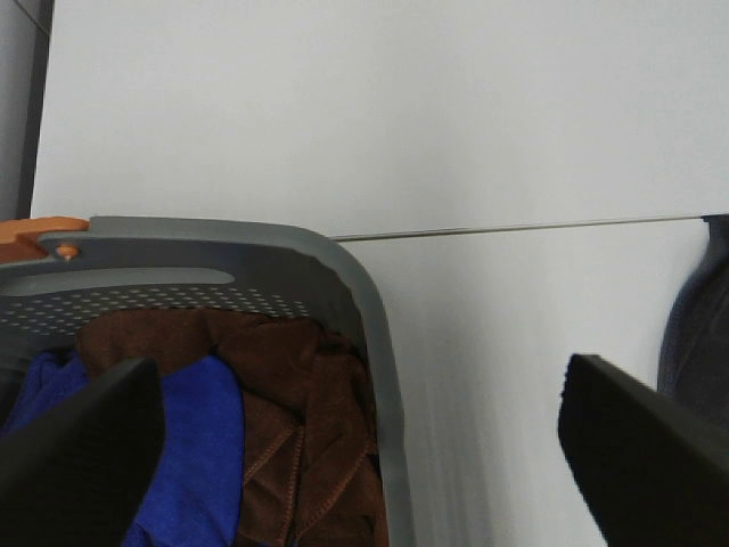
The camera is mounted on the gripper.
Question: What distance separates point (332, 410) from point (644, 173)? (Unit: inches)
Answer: Approximately 11.7 in.

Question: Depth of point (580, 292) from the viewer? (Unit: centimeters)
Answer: Somewhere near 41.0 cm.

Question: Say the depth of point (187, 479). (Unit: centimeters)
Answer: Approximately 31.7 cm.

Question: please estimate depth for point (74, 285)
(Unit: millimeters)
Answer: Roughly 287 mm from the viewpoint.

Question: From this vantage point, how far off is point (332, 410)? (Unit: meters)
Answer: Depth: 0.335 m.

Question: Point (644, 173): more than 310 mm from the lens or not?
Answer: yes

